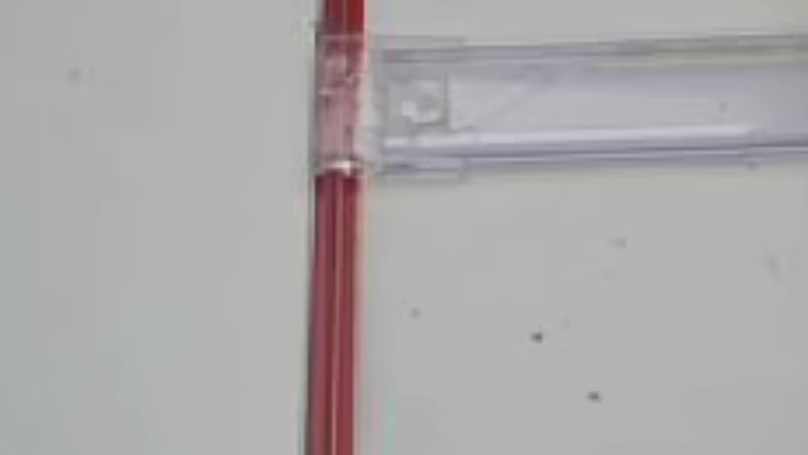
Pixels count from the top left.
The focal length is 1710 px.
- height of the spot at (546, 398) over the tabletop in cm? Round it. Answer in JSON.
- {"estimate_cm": 0}
